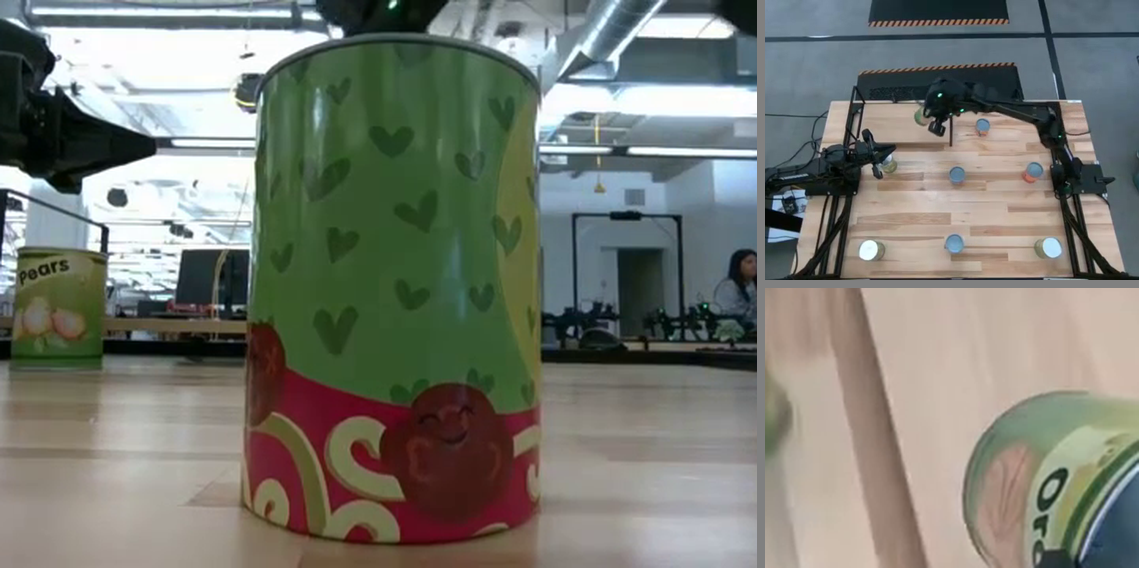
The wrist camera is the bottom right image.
**Question:** What depth does the camera see point (917,350) at? Reply in plain English.
**Answer:** From the viewpoint of this photo, point (917,350) is 366 millimetres away.

**Question:** Given point (1103,473) and point (867,451), return the one farther from the camera. Reply in plain English.
**Answer:** Seen from the camera, of point (1103,473) and point (867,451) the further one is point (867,451).

**Question:** Estimate the camera's range to point (1055,517). Reply in plain English.
**Answer:** From the lens, point (1055,517) is about 117 millimetres away.

